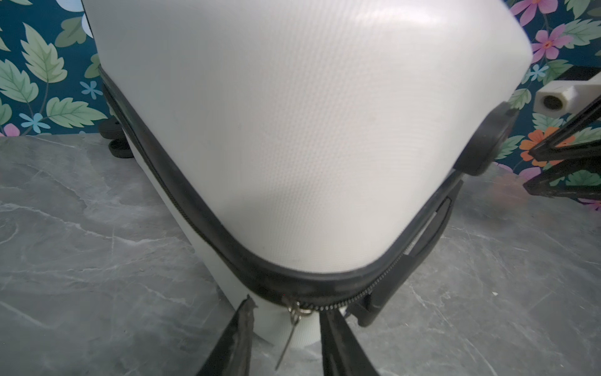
Camera-to-point (x=166, y=230) range?
(A) 9.1 in
(B) 6.4 in
(C) 12.8 in
A
Between point (x=41, y=296) and point (x=501, y=321), what's the distance?
(A) 16.1 in
(B) 3.7 in
(C) 7.7 in
A
Could you tell me how far apart point (x=257, y=175) and point (x=166, y=230) really are?
(A) 8.2 in
(B) 14.7 in
A
Measure how far point (x=508, y=113) and point (x=69, y=196) are from each other.
(A) 15.5 in
(B) 26.4 in
A
Point (x=508, y=113) or point (x=69, y=196), farther from camera?
(A) point (x=69, y=196)
(B) point (x=508, y=113)
A
Does point (x=361, y=195) lie farther from the camera than point (x=501, y=321)?
(A) No
(B) Yes
A
nearer the camera? point (x=257, y=175) or point (x=41, y=296)
(A) point (x=41, y=296)
(B) point (x=257, y=175)
B
